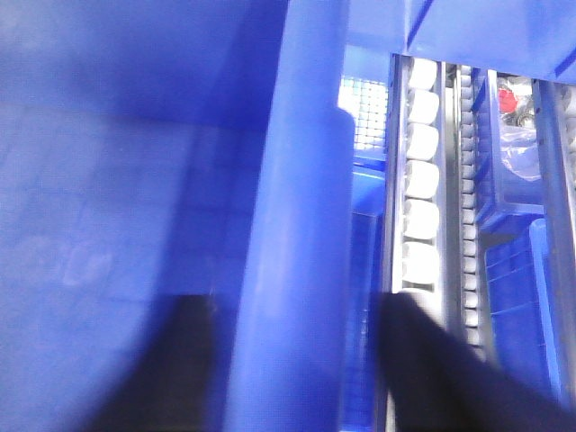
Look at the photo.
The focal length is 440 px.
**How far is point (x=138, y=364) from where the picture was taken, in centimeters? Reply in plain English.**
Point (x=138, y=364) appears at a camera distance of 8.2 cm.

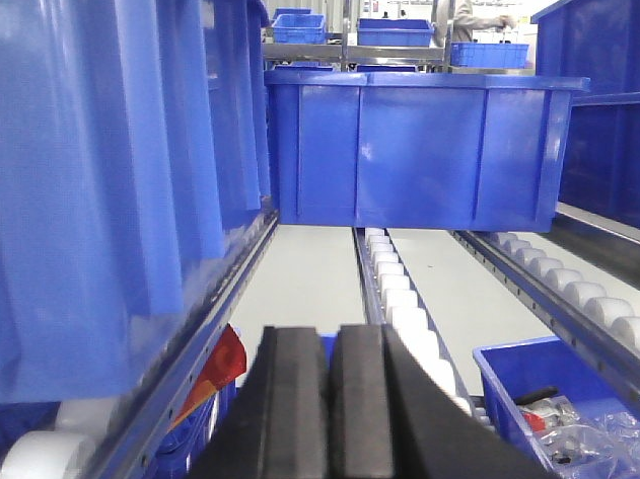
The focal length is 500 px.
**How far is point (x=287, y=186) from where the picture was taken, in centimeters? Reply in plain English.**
Point (x=287, y=186) appears at a camera distance of 60.3 cm.

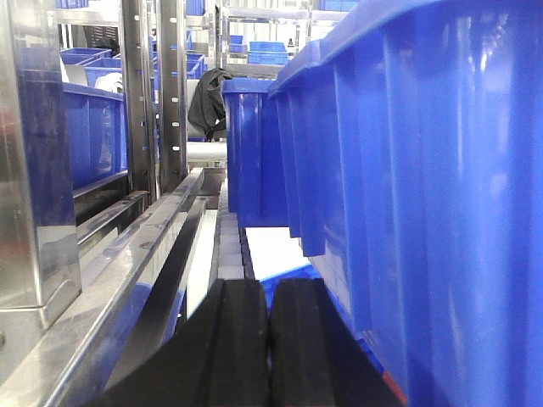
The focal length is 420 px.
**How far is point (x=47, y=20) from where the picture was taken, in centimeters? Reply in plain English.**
Point (x=47, y=20) appears at a camera distance of 22.3 cm.

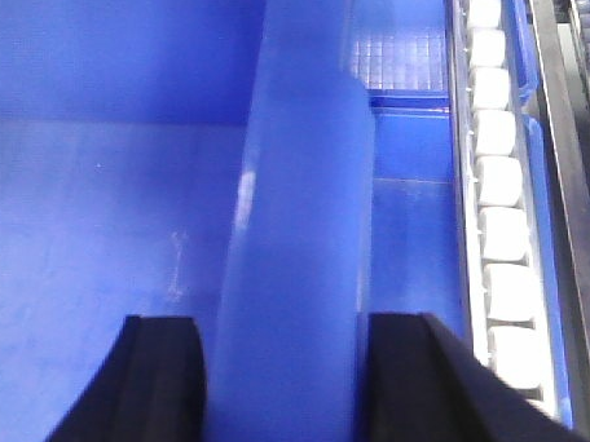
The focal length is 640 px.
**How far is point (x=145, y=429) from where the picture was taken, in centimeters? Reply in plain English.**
Point (x=145, y=429) appears at a camera distance of 8.3 cm.

